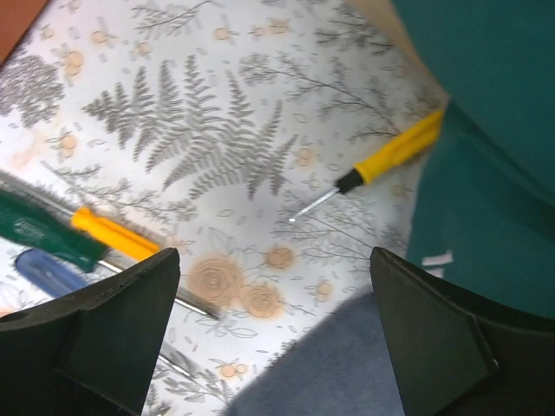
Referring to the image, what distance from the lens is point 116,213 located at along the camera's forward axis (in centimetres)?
26.2

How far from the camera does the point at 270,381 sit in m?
0.28

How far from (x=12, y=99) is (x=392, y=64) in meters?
0.28

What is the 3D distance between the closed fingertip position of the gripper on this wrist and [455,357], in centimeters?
8.4

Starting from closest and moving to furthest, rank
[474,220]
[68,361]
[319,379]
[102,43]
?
[68,361], [474,220], [102,43], [319,379]

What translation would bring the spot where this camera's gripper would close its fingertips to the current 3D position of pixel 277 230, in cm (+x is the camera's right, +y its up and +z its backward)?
(0.1, 0.5, -11.9)

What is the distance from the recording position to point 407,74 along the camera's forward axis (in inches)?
10.01

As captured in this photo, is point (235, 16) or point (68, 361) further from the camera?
point (235, 16)

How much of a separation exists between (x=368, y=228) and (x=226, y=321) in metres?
0.14

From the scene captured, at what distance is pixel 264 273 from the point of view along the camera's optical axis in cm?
27.3

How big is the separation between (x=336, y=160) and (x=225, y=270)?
0.12 meters

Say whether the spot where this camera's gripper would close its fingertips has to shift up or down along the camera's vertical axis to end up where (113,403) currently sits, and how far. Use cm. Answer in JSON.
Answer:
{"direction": "down", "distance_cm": 3.2}

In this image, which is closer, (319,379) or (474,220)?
(474,220)

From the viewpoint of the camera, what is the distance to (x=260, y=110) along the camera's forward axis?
0.835 feet

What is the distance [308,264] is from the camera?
273 mm

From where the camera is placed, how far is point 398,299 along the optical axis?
11.5 cm

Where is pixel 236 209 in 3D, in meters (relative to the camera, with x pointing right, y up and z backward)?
(-0.032, 0.002, -0.265)

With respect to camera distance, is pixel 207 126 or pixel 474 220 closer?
pixel 474 220

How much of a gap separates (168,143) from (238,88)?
0.217 ft

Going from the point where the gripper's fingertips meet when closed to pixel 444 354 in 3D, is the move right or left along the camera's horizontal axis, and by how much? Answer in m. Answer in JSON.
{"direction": "right", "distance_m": 0.043}

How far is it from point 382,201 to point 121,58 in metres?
0.22

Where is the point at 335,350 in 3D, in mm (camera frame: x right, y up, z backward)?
(47, -113, -277)

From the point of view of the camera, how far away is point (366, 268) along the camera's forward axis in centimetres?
27.5

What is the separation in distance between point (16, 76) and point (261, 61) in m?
0.18

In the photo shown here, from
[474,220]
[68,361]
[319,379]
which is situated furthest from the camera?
[319,379]

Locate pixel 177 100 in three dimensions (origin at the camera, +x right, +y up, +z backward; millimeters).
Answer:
(-74, 83, -252)

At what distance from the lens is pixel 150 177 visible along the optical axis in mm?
259
